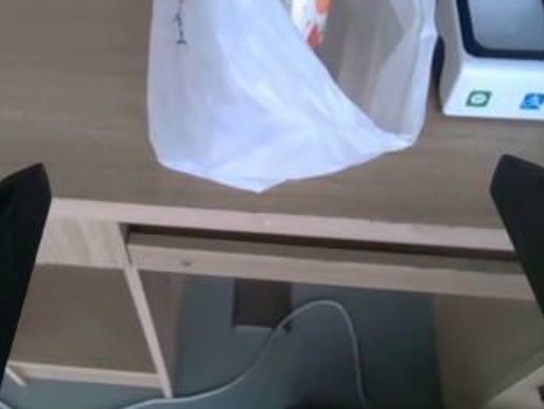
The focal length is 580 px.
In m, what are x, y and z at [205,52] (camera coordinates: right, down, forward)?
(-0.044, -0.097, 0.369)

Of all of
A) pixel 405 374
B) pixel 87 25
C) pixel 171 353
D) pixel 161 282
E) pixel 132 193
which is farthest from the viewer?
pixel 405 374

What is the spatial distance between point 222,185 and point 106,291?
625 mm

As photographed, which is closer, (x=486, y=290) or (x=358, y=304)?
(x=486, y=290)

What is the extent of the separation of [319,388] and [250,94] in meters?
0.803

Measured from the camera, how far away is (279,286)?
1.146 meters

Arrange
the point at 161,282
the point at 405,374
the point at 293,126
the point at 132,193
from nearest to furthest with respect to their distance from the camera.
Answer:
the point at 293,126
the point at 132,193
the point at 161,282
the point at 405,374

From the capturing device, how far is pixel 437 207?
17.81 inches

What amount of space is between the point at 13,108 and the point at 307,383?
76.0 cm

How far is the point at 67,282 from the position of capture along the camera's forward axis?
988 millimetres

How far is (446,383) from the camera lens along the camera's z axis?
3.444 ft

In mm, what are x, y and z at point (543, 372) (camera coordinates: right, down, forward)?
(340, 213, 767)

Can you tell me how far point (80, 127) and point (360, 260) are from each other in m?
0.269

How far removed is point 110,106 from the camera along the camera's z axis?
47.6 cm

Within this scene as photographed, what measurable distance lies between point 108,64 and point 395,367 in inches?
31.68

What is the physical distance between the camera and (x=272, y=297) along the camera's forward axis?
113.0cm

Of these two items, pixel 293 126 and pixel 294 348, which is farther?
pixel 294 348

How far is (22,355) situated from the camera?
92.6 centimetres

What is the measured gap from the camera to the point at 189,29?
0.391 meters

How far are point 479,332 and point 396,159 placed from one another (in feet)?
1.820

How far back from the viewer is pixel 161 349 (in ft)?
2.643

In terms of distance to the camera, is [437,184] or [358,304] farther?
[358,304]

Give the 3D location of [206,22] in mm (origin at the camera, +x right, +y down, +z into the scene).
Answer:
(-42, -115, 365)
